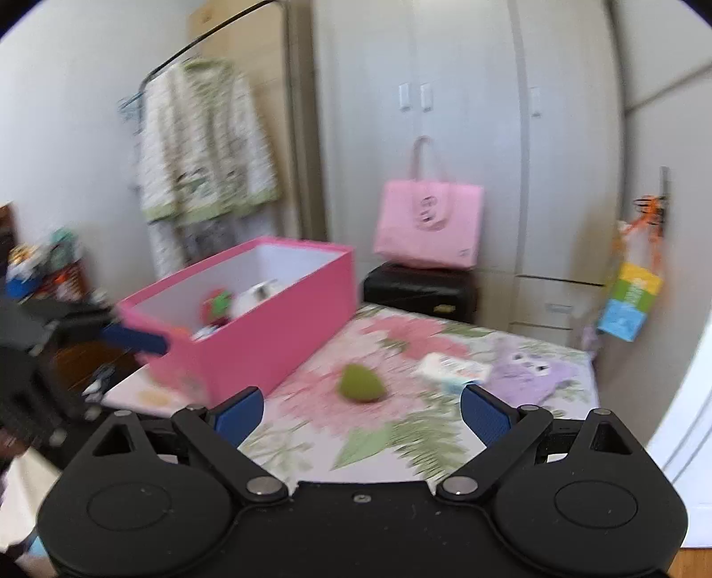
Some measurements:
<question>Quick one: depth of pixel column 328, row 248? A rough figure will do.</question>
<answer>around 0.50 metres</answer>
<question>What depth does the camera see pixel column 277, row 125 at? A rough figure will do.</question>
<answer>around 1.20 metres</answer>
<question>At what distance from the camera does pixel column 256, row 118 appear? A rough figure will do.</question>
<answer>around 1.10 metres</answer>
